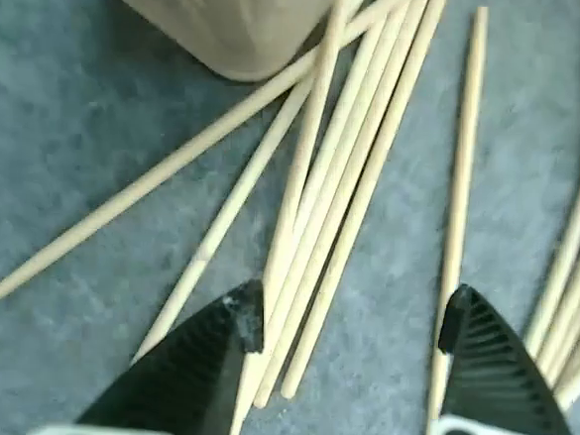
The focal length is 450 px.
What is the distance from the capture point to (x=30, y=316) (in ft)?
0.56

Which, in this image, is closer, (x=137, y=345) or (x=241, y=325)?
(x=241, y=325)

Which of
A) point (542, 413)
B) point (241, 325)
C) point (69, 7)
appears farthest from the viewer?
point (69, 7)

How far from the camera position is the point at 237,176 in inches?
6.84

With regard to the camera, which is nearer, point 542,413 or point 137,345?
point 542,413

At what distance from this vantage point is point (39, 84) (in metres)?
0.17

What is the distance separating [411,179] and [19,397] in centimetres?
17.5

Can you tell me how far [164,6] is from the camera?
0.15 m

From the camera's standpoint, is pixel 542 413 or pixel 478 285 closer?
pixel 542 413

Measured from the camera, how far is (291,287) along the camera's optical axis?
0.17m

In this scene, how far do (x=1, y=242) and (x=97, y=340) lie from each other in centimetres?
5.1

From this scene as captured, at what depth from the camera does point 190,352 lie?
99 millimetres

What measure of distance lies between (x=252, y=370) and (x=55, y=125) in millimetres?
119

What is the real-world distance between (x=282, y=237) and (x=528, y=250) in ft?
0.34

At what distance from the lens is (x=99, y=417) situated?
0.08 metres

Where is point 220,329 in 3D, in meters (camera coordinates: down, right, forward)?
(0.026, -0.016, 0.106)

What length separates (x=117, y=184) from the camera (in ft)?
0.56

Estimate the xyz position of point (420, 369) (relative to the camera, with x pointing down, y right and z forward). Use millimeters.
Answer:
(62, 54, 184)

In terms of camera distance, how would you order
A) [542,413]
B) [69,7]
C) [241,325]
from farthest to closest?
[69,7]
[241,325]
[542,413]

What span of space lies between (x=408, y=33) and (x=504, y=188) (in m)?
0.07

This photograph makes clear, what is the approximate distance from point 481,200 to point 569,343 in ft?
0.23

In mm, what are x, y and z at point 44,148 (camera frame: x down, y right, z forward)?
(-26, -92, 169)

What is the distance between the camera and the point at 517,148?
0.592ft
